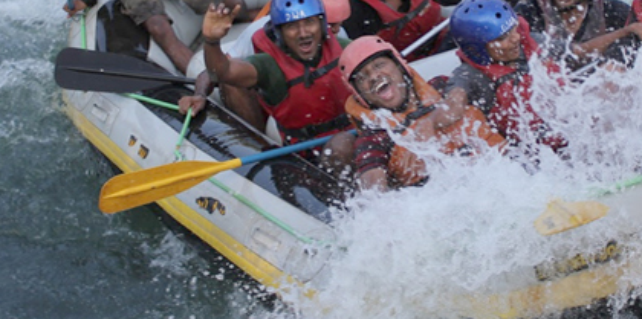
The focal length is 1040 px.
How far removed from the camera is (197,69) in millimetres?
5669

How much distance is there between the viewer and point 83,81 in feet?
18.1

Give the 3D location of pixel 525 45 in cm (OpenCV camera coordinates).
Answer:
(89, -50, 447)

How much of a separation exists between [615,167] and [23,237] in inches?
133

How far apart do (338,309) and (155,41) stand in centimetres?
219

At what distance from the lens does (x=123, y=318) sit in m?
5.39

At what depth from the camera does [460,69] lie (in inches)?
174

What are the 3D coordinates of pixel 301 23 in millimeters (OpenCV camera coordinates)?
(-86, -619, 4756)

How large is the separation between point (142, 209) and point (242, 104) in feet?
3.59

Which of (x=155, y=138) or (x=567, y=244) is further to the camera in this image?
(x=155, y=138)

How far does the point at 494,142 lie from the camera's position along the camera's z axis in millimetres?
4278

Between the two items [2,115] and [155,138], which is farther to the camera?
[2,115]

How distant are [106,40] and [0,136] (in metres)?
1.25

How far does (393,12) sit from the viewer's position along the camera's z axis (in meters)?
5.38

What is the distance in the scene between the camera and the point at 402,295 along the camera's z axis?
4403mm

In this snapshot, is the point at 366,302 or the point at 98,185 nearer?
the point at 366,302

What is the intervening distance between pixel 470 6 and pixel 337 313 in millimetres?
1442

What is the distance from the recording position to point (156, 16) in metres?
5.98

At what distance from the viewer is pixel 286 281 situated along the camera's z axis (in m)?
4.61

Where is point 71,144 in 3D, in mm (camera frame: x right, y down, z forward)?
(-1521, -97, 6574)

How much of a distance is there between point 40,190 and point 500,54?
3.11 metres

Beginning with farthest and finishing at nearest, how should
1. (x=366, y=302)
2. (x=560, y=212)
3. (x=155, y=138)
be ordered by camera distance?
(x=155, y=138) → (x=366, y=302) → (x=560, y=212)

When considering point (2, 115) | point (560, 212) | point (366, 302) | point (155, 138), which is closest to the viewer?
point (560, 212)
